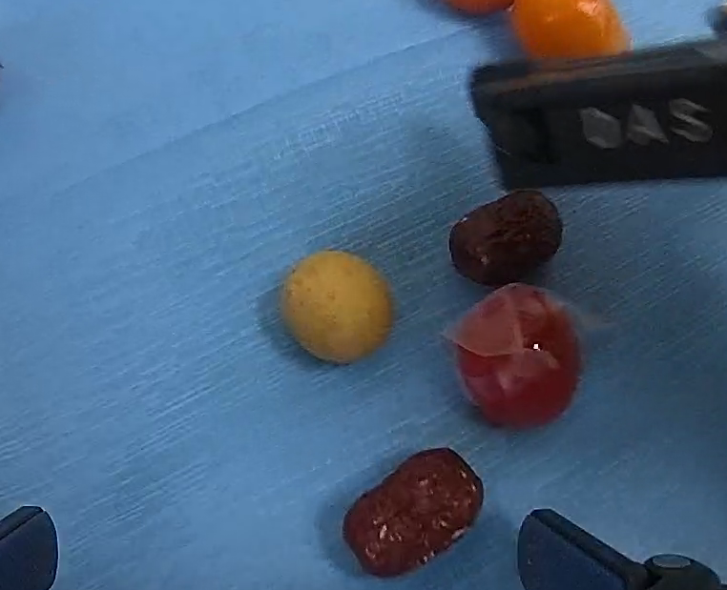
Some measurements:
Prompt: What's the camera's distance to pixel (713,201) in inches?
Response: 7.9

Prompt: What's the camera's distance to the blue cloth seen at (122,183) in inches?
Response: 7.5

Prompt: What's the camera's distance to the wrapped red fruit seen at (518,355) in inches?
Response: 6.0

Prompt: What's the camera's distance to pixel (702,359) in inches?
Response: 6.9

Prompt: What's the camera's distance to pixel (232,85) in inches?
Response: 8.2

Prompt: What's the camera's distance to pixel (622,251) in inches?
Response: 7.5

